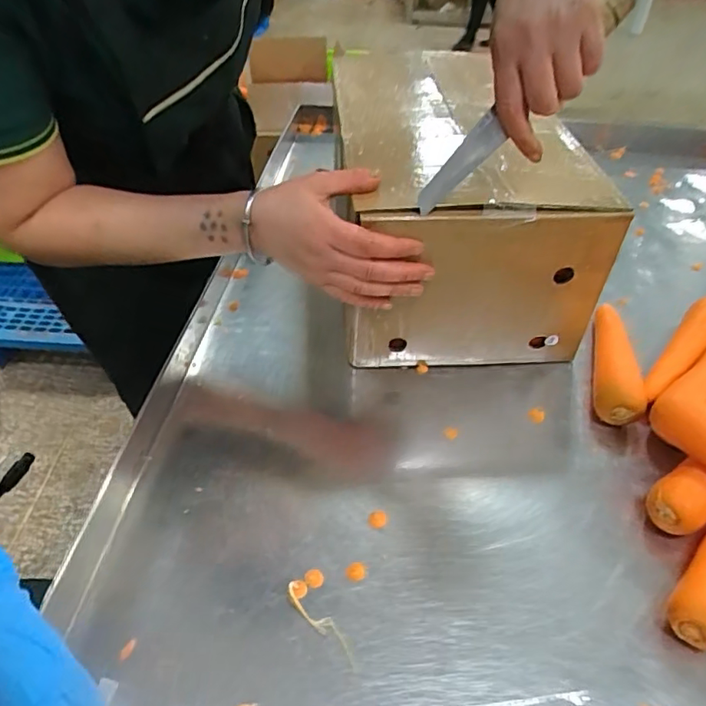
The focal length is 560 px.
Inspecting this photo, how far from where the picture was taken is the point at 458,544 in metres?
0.42

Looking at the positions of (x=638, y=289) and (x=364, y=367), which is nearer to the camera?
(x=364, y=367)

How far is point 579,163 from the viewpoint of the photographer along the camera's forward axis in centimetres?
50.2

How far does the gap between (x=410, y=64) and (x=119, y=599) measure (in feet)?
2.28

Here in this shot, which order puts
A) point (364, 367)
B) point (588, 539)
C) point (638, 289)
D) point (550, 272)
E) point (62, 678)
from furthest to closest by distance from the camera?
point (638, 289) → point (364, 367) → point (550, 272) → point (588, 539) → point (62, 678)

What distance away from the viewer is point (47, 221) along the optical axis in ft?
1.63

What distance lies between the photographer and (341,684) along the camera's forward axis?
35.3 centimetres

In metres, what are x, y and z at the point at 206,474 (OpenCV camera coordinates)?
(-0.122, 0.101, 0.463)

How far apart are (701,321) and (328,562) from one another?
0.47m

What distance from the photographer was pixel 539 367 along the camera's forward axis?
574 millimetres

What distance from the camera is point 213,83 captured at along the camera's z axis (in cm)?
54.0

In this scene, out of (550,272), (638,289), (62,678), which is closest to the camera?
(62,678)

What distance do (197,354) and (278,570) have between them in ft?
0.83

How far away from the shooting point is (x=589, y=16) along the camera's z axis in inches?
14.57

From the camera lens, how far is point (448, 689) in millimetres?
351

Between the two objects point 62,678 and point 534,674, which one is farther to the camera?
point 534,674

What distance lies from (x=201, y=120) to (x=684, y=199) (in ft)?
2.34

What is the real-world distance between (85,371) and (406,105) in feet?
5.13

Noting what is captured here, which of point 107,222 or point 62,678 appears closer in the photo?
point 62,678

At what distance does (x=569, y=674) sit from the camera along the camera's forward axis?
1.180ft

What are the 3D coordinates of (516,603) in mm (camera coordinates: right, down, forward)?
(115, 177, 392)

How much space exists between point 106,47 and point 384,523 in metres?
0.44

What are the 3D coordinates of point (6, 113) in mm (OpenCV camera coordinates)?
(-270, -187, 434)
